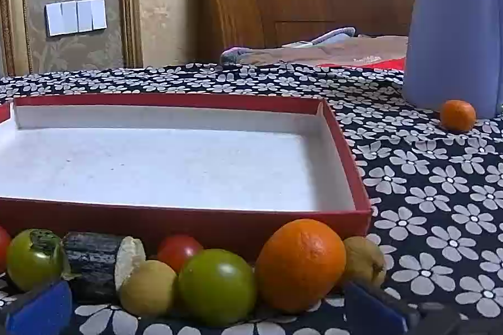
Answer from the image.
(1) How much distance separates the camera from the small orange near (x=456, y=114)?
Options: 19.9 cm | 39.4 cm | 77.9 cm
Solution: 39.4 cm
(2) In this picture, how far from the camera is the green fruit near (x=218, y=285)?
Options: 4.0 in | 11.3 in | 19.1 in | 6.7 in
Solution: 6.7 in
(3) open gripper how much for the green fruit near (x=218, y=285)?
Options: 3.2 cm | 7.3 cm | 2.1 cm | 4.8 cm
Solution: 3.2 cm
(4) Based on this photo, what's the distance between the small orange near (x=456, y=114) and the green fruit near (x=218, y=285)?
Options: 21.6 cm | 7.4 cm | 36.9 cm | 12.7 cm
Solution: 36.9 cm
